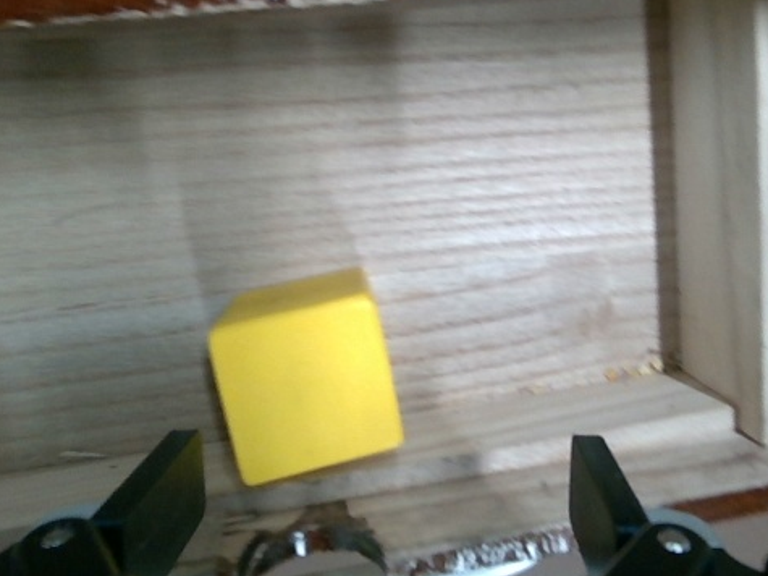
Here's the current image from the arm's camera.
I need to center on the block at column 304, row 374. Shift left or right? Answer: Left.
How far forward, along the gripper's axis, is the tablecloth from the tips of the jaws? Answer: The camera can't see the tablecloth from here.
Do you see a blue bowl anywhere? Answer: No.
